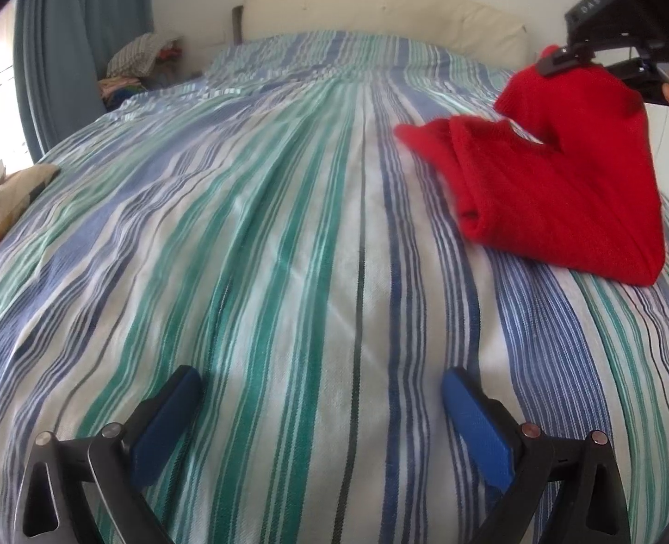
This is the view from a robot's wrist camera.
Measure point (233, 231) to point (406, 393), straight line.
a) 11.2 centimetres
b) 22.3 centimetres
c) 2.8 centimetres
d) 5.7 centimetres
a) 11.2 centimetres
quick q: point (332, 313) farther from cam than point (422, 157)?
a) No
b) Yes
a) No
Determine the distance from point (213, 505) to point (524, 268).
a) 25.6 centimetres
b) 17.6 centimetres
b) 17.6 centimetres
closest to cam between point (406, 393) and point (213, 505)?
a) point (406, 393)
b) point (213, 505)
b) point (213, 505)
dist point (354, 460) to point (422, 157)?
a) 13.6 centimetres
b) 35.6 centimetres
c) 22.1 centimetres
c) 22.1 centimetres
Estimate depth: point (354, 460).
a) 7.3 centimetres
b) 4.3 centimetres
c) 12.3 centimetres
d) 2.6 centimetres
a) 7.3 centimetres
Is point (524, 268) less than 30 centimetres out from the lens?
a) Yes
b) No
a) Yes
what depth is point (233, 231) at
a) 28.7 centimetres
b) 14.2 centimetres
b) 14.2 centimetres
